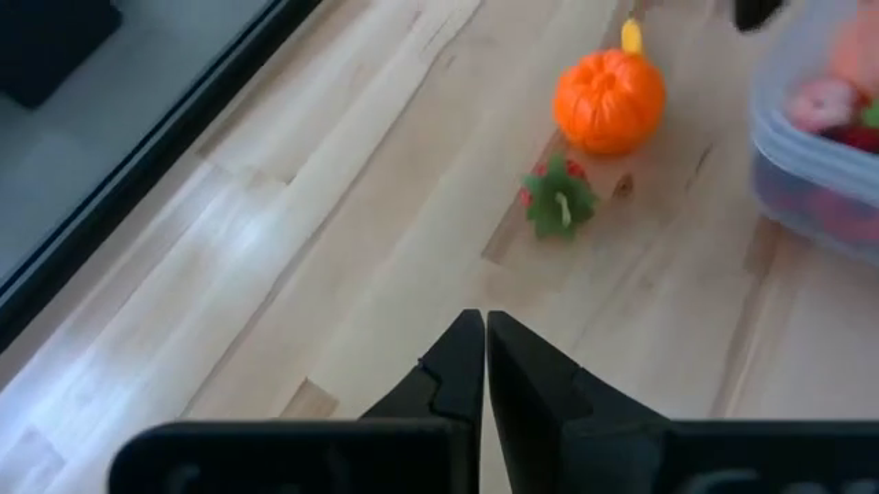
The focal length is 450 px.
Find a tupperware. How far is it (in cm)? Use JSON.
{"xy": [816, 176], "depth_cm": 14.9}
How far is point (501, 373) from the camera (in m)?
0.085
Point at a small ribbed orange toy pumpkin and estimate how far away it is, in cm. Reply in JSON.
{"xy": [609, 104], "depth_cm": 20.9}
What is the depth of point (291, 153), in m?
0.289
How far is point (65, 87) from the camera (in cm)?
195.6
